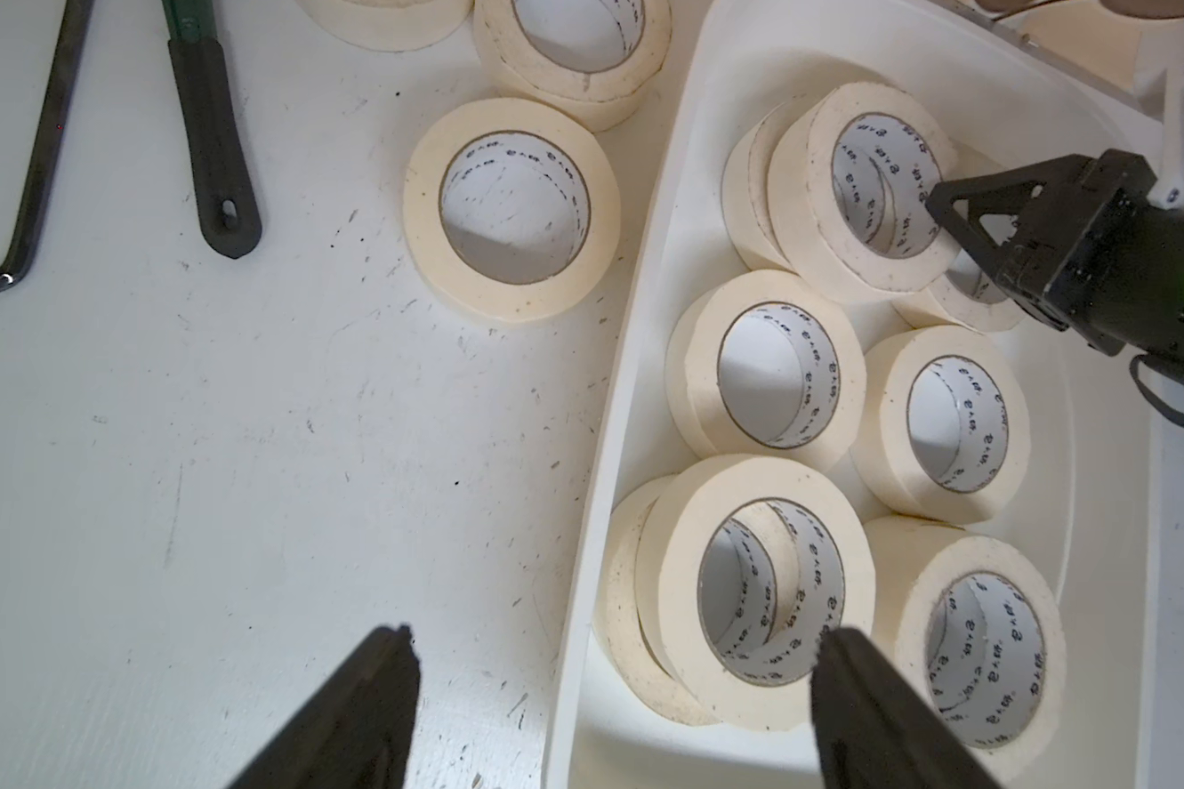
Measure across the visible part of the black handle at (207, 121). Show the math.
Real span ≈ 10.7 cm
Edges: (189, 42), (238, 257)
Apparent span = √((238 − 189)² + (257 − 42)²) = 221 px
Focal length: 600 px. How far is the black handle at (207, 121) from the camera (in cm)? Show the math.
Distance from the camera = focal length × real span / apparent span = 600 × 10.7 / 221 = 29.0 cm
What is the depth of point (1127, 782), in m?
0.318
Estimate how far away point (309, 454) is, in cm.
30.3
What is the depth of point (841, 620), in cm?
29.1
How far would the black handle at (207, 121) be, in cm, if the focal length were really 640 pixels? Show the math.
Distance from the camera = focal length × real span / apparent span = 640 × 10.7 / 221 = 31.0 cm
